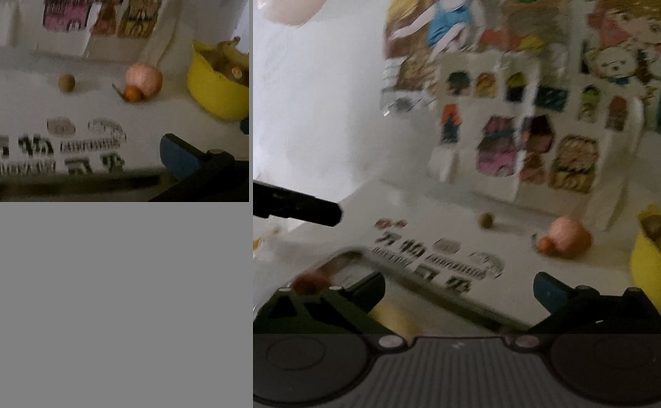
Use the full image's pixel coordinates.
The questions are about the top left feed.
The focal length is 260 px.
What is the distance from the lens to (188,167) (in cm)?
11.4

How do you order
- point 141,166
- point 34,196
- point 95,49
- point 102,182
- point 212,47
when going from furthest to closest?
1. point 212,47
2. point 95,49
3. point 141,166
4. point 102,182
5. point 34,196

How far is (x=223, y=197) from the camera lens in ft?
0.243

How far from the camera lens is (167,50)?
1.871 ft

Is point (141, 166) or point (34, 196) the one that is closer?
point (34, 196)

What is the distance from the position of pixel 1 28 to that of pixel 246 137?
519mm

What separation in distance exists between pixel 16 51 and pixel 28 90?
0.227 feet

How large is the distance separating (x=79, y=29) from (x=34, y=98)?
0.455 feet

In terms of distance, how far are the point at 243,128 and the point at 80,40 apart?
1.284 ft

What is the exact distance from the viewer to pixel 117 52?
0.494 meters

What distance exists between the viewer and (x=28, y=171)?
10.58 inches

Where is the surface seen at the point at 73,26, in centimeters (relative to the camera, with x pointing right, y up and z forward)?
(-8.2, 12.2, 41.3)

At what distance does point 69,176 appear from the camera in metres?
0.270

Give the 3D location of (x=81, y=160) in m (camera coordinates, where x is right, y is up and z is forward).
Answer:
(-0.051, -0.074, 0.318)

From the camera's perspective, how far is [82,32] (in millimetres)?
426

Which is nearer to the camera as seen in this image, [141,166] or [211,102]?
[141,166]

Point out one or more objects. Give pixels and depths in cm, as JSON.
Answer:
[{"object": "small orange fruit", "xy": [132, 93], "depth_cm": 45.8}, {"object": "small brown round fruit", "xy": [67, 83], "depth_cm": 41.0}, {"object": "yellow bowl", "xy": [218, 92], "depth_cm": 49.3}, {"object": "pink peach", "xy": [144, 78], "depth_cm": 46.2}]

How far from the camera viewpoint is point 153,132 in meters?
0.425
